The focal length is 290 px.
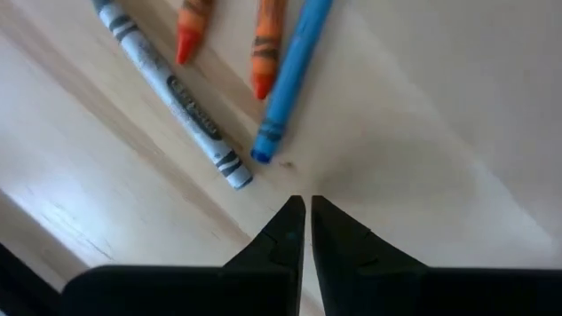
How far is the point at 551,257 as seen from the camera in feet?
0.355

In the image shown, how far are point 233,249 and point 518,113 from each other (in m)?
0.120

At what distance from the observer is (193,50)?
0.106 meters

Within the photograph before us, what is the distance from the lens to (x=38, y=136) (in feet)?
0.402

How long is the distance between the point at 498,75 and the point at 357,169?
57 mm

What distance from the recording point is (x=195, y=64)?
0.351 feet

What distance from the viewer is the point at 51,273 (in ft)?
0.460

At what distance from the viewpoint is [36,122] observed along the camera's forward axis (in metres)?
0.121

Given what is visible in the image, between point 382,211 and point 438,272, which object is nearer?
point 438,272

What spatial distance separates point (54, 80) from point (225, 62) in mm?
71

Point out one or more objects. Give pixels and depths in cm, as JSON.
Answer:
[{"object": "blue crayon", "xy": [293, 74], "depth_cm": 9.8}]

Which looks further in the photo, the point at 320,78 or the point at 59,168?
the point at 59,168

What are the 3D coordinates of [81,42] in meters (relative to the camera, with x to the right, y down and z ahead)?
(-0.077, -0.045, 0.111)

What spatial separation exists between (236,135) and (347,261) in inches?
2.64

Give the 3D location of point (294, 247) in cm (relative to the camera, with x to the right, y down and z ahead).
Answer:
(0.3, 2.0, 6.5)

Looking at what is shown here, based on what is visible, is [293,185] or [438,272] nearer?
[438,272]

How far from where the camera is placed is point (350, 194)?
0.368 feet

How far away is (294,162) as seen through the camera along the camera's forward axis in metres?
0.112
